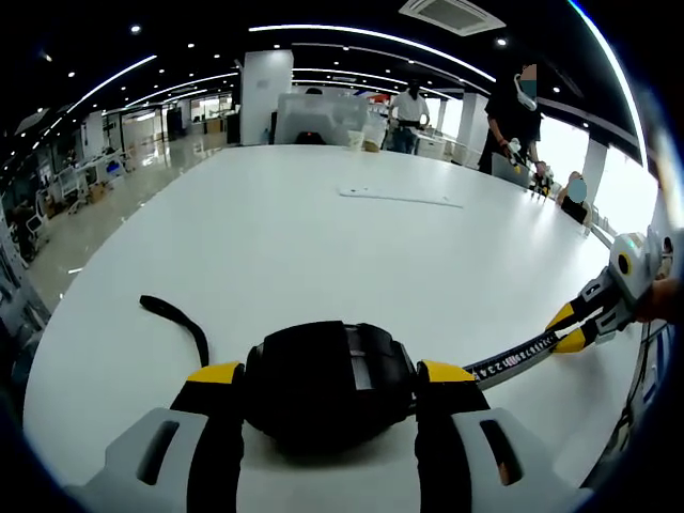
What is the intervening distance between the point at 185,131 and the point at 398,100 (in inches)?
201.61

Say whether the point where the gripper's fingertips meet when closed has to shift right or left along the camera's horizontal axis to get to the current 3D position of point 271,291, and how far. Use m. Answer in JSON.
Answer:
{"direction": "left", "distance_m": 0.071}

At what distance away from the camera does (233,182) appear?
0.487 meters

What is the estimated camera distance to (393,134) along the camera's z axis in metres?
2.527

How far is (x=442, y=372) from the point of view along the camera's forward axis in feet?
0.282

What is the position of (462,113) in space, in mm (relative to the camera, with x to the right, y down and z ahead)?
(3425, -3990, 4508)

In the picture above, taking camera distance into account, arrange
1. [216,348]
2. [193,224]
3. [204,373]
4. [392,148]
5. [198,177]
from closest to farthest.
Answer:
[204,373] → [216,348] → [193,224] → [198,177] → [392,148]

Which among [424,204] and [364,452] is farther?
[424,204]

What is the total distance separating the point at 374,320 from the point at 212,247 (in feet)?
0.755

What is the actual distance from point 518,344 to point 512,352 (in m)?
0.042

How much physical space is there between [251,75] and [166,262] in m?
5.164

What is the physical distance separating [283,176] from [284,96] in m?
0.715

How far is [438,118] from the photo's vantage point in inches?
202.85

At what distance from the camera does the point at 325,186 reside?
0.486 meters

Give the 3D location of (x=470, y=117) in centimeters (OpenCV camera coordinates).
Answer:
(351.0, -374.4, 426.5)

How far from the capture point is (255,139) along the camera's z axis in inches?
164.48

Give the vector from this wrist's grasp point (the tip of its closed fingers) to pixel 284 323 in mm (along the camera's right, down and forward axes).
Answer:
(-51, -1, 80)

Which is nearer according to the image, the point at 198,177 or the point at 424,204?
the point at 424,204

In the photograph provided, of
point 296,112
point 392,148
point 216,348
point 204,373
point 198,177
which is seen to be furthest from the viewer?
point 392,148

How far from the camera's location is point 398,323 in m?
0.206

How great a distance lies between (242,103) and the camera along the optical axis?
11.799 ft

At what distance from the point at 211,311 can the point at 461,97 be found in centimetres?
727.2

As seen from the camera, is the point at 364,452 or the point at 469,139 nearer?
the point at 364,452

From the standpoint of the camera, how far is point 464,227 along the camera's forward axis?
39.7 cm

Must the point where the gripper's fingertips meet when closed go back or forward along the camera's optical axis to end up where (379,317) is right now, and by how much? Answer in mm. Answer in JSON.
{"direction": "forward", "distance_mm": 94}

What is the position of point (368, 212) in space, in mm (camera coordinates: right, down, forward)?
(55, -85, 394)

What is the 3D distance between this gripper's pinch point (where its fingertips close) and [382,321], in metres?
0.099
